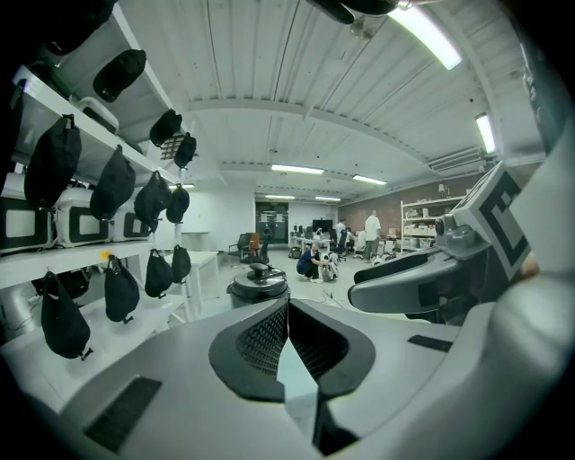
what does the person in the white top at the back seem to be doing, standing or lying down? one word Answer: standing
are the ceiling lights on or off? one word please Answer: on
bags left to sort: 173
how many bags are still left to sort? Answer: there are 173 bags left to sort.
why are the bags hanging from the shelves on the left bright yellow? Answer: they're not yellow, the bags hanging there are black.
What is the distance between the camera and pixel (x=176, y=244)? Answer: 0.78 metres
